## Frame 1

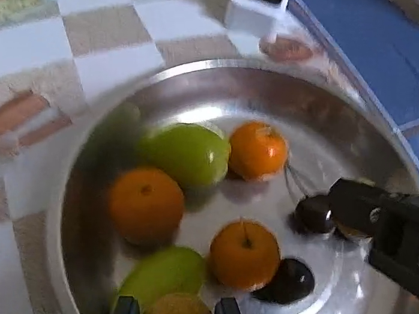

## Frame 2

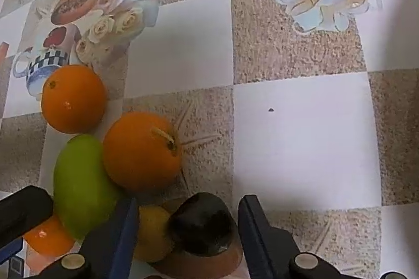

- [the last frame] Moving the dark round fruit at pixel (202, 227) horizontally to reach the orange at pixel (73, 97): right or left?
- left
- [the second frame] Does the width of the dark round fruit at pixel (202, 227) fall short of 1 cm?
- no
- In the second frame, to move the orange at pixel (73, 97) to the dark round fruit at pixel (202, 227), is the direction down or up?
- down
